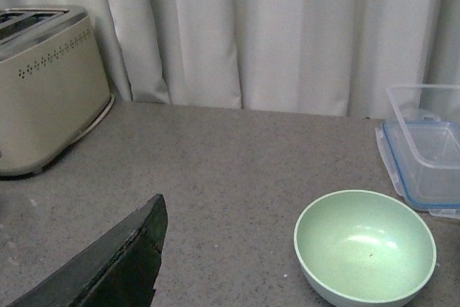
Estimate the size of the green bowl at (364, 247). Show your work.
Real span ≈ 13.5 cm
Edges: (315, 200), (412, 297)
Span in pixels = √((412 − 315)² + (297 − 200)²) = 137 px
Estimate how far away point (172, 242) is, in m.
0.441
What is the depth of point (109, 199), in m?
0.508
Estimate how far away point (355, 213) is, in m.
0.430
